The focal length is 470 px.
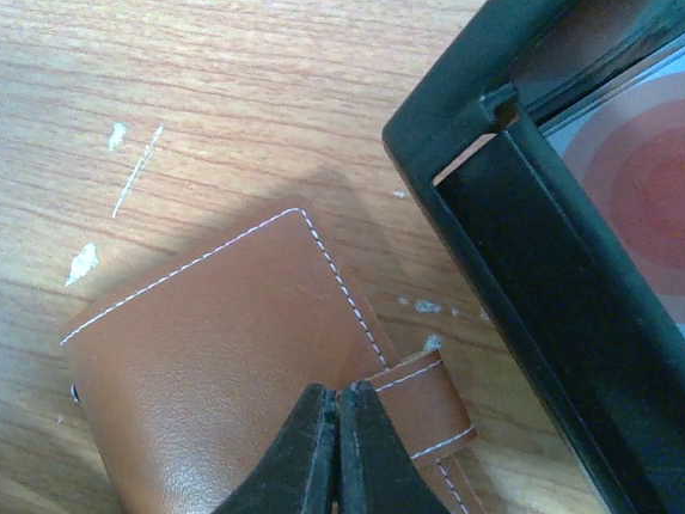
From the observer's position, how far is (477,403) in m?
0.12

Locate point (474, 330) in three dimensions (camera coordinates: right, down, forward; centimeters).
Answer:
(3.2, 1.8, 11.6)

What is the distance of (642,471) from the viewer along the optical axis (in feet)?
0.25

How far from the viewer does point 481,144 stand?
0.260 feet

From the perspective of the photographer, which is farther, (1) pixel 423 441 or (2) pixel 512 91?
(1) pixel 423 441

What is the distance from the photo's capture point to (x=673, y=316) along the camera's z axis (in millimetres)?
101

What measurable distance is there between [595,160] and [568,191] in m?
0.04

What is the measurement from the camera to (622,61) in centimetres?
10.3

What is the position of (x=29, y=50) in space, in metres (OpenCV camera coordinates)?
(-0.098, -0.064, 0.141)

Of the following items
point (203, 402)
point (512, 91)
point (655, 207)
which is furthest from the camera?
point (203, 402)

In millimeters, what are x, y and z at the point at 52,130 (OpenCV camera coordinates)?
(-88, -38, 138)

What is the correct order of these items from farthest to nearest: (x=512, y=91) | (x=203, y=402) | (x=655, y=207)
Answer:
(x=203, y=402)
(x=655, y=207)
(x=512, y=91)

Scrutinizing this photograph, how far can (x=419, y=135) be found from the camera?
0.08 metres

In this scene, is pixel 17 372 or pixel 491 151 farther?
pixel 17 372

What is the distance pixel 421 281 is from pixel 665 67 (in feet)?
0.24

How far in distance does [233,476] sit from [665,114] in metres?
0.13

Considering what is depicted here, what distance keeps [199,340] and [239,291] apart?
0.055 ft

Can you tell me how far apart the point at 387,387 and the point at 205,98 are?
94 mm

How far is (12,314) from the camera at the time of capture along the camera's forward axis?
13.6cm

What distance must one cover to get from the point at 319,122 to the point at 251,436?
0.277ft

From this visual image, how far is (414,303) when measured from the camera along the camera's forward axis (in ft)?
0.39

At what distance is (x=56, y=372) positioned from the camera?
0.434 feet

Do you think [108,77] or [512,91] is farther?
[108,77]
